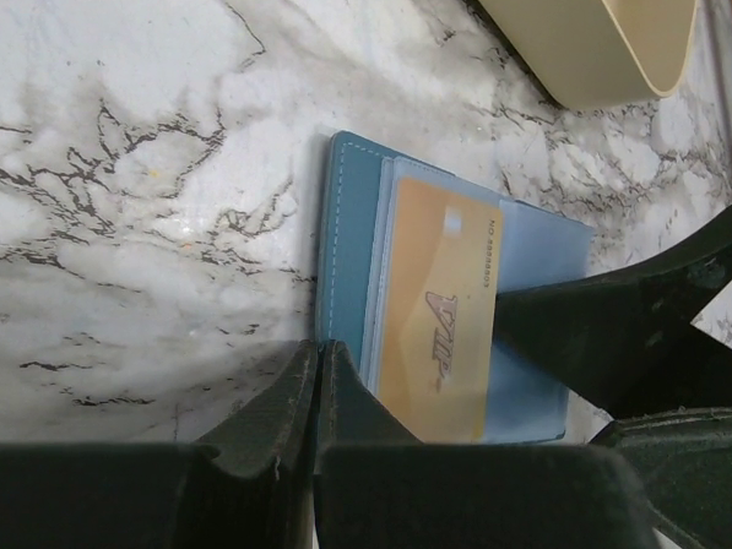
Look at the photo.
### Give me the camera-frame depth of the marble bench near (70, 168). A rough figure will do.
111 millimetres

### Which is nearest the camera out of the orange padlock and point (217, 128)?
Not visible

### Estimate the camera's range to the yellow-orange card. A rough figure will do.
178 millimetres

